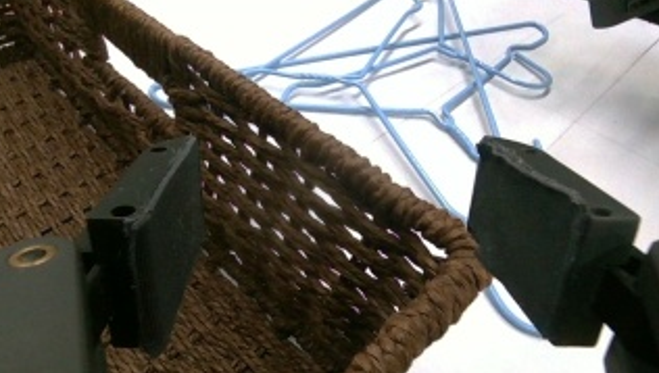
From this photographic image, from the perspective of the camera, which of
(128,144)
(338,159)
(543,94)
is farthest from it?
(543,94)

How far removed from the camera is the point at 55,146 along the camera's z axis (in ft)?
0.932

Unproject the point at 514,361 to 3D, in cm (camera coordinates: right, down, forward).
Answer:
(9.2, 8.8, 22.6)

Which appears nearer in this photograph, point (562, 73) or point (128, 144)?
point (128, 144)

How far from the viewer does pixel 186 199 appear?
0.099 m

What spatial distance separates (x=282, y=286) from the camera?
20.0 centimetres

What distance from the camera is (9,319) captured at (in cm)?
5.8

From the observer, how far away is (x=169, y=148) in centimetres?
10.0

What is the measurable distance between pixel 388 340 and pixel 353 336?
0.083m

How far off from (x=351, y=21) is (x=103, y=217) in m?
0.421

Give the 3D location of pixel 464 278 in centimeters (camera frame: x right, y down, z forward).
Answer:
(3.2, 2.2, 10.7)

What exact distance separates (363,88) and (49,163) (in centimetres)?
23.2

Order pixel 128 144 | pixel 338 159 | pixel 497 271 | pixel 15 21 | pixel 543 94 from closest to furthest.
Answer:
pixel 497 271
pixel 338 159
pixel 128 144
pixel 15 21
pixel 543 94

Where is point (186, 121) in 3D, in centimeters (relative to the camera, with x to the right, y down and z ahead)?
(-6.4, -2.9, 20.2)

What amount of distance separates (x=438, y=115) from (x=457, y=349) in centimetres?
19.4

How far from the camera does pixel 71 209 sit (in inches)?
9.90

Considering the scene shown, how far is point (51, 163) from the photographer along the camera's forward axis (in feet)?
0.896

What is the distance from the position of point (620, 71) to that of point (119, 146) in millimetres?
447

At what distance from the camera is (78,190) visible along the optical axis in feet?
0.858

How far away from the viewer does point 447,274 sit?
0.109 metres

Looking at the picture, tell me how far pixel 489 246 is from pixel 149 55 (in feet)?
0.545

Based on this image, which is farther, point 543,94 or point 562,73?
point 562,73

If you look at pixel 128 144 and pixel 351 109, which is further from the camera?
pixel 351 109
